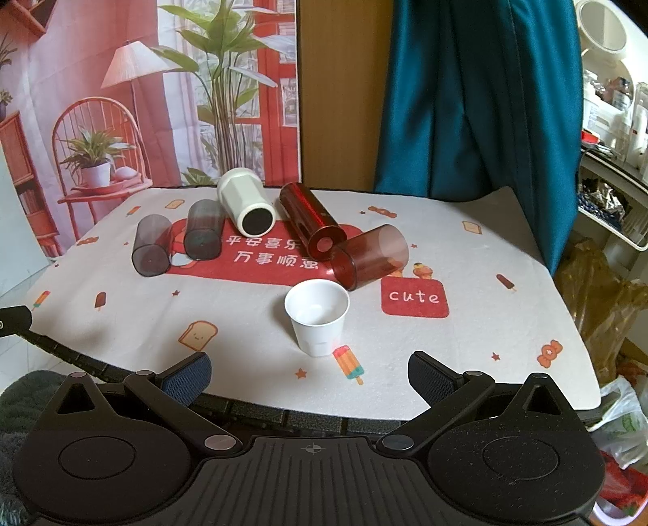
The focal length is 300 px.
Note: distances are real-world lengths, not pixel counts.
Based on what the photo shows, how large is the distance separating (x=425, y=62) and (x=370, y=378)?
552mm

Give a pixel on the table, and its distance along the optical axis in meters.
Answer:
(466,356), 0.323 meters

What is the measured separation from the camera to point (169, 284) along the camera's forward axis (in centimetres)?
42.7

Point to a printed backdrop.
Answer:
(122,93)

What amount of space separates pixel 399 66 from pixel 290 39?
0.366 metres

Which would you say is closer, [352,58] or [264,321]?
[264,321]

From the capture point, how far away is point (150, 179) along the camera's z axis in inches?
34.28

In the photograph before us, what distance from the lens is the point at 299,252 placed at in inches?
19.12

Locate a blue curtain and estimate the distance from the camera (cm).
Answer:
(478,93), 39.0 cm

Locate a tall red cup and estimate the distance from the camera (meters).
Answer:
(312, 225), 0.451 meters

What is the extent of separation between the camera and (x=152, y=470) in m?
0.043

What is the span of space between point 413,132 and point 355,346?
45.5 centimetres

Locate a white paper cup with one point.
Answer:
[318,318]

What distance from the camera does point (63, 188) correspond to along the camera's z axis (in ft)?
2.696

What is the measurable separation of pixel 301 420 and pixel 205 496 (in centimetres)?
25.9

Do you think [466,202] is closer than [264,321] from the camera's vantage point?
No

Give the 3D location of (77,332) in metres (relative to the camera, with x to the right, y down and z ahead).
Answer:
(-0.352, 0.076, 0.348)

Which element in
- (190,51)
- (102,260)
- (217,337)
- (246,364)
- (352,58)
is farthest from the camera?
(190,51)

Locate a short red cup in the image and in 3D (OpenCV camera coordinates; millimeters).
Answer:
[369, 257], at (74, -32, 386)

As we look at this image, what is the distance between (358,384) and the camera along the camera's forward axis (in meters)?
0.307

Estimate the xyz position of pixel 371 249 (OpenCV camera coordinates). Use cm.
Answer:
(7.7, -4.3, 39.0)

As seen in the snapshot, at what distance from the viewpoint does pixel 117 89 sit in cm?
63.7

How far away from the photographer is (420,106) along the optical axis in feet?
1.613
